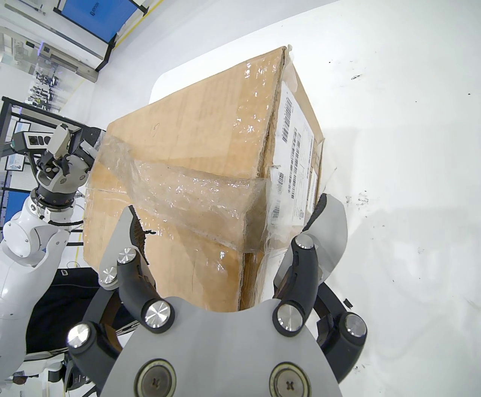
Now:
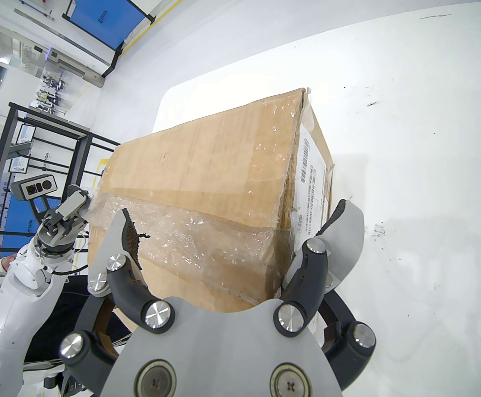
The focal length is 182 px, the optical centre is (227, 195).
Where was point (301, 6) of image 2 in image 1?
out of view
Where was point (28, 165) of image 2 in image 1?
[24, 163]
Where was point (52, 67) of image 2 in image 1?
[45, 63]
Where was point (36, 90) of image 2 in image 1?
[30, 87]
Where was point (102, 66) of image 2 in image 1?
[95, 60]
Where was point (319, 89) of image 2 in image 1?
[306, 66]
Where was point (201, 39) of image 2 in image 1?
[195, 28]
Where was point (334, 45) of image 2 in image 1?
[320, 22]
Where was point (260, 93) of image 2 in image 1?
hidden
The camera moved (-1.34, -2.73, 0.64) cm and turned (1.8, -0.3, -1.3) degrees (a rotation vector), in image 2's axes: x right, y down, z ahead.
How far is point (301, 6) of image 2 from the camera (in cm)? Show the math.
Match in image 1: out of view, so can't triangulate
Depth by eye ≈ 104.9 cm
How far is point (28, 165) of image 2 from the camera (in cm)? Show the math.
Match in image 1: (24, 163)
Lens distortion: too large to triangulate
Depth by eye ≈ 272.5 cm
